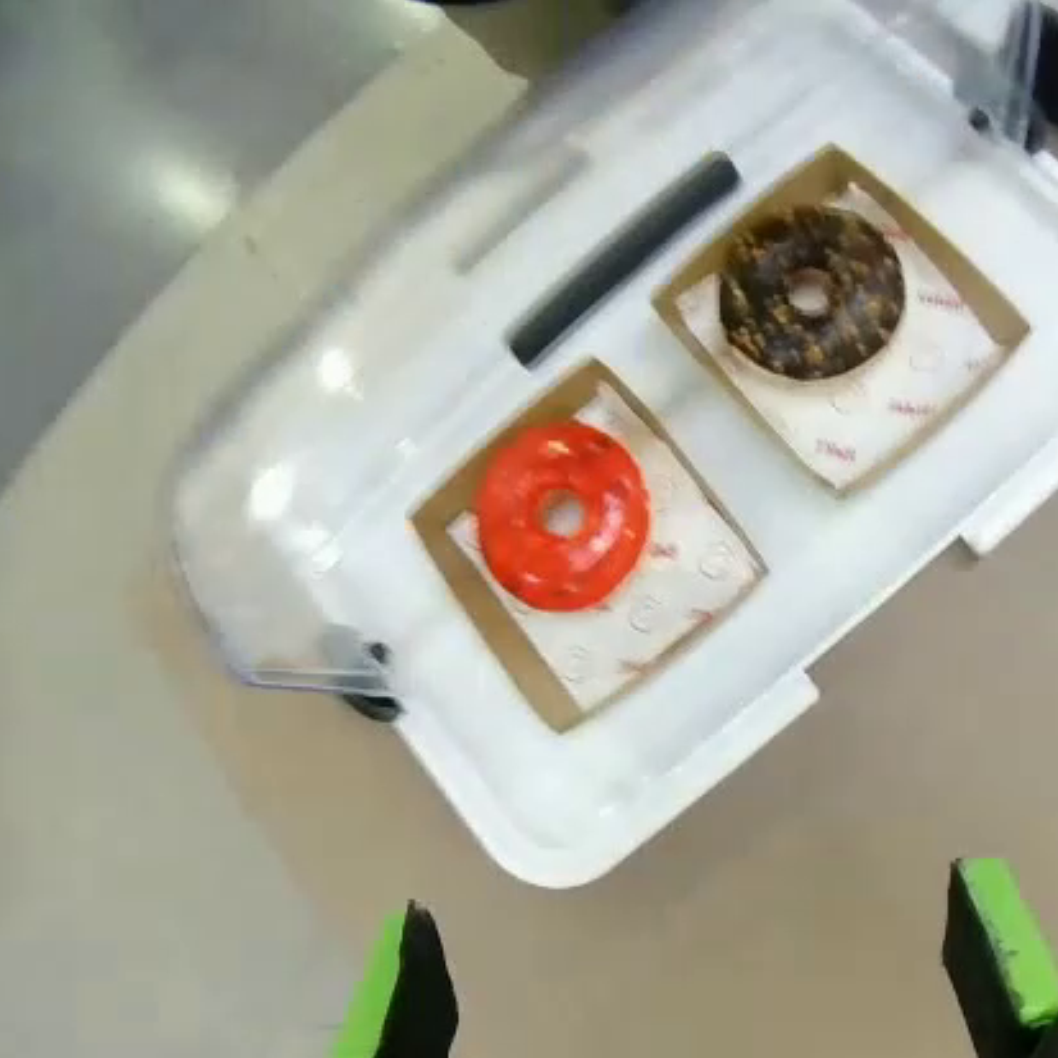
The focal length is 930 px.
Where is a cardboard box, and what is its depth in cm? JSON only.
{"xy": [833, 170], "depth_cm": 43.3}
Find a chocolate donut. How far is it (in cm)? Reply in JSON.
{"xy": [810, 285], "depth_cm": 42.7}
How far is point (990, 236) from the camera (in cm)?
42.7
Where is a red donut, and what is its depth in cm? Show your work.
Position in the image: (554, 572)
Endpoints: (550, 427), (576, 607)
Size in pixels = √((576 − 550)² + (607 − 427)²) = 182 px
Actual size ≈ 9.1 cm
Distance = focal length × actual size ÷ size in pixels = 930 × 9.1 ÷ 182 = 46.5 cm
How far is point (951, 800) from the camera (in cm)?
43.1
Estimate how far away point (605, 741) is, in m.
0.470
